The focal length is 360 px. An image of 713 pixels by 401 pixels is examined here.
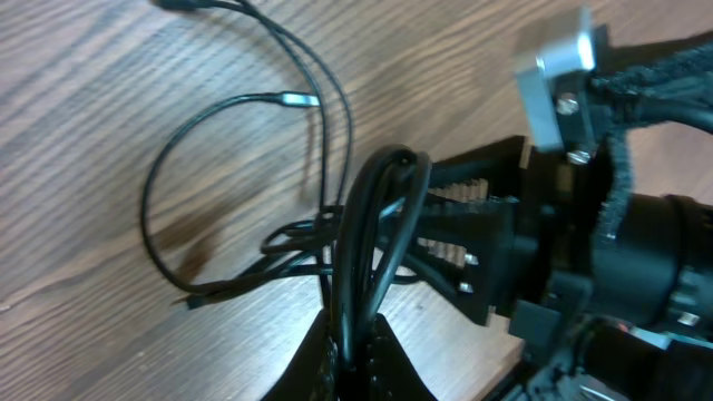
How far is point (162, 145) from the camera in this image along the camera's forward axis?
252 mm

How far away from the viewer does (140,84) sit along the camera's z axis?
0.793 feet

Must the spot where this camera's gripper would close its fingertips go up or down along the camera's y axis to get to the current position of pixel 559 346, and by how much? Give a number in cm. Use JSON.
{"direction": "down", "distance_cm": 2.6}

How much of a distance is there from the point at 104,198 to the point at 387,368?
10.02 inches

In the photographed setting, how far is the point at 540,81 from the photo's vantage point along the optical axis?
0.116 m

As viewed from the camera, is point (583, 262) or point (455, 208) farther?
point (455, 208)

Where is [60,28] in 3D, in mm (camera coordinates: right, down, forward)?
(-184, -107, 222)

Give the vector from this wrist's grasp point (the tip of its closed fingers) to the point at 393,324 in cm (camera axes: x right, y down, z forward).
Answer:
(3.6, 8.5, 25.2)

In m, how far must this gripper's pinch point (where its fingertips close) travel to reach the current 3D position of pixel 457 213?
0.079

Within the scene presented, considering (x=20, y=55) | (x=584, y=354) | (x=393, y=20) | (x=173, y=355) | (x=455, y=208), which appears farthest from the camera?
(x=584, y=354)

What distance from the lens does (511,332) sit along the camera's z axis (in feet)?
0.506

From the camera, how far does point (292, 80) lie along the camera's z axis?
10.95 inches

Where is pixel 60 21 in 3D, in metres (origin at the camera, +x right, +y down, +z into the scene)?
(-0.183, -0.111, 0.222)

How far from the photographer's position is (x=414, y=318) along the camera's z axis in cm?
35.5

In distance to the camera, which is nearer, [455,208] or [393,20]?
[455,208]

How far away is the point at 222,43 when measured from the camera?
256 mm

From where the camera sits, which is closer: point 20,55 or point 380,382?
point 380,382

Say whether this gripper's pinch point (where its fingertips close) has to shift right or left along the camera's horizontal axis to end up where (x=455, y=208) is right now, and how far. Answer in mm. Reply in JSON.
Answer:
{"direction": "right", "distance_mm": 43}

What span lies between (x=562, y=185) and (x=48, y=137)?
11.61 inches

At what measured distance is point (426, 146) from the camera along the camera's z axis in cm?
33.0

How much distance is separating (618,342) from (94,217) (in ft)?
1.630

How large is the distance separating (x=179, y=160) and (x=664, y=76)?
0.266 meters

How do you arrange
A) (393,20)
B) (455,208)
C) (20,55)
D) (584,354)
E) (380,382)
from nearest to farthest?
1. (380,382)
2. (455,208)
3. (20,55)
4. (393,20)
5. (584,354)

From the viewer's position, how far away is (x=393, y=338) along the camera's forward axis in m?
0.076

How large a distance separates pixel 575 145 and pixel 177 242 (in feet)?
0.838

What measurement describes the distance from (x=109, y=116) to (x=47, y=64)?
0.141 feet

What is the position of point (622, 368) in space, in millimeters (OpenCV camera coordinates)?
(269, 170, 364)
